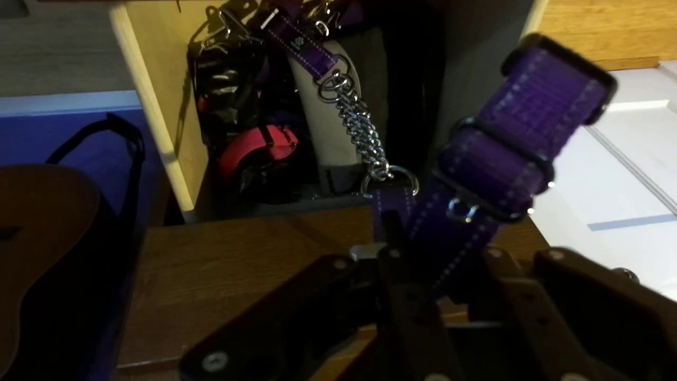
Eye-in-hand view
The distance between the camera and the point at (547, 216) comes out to 39.8 in.
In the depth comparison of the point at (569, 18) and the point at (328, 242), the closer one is the point at (328, 242).
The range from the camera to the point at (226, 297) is 11.8 in.
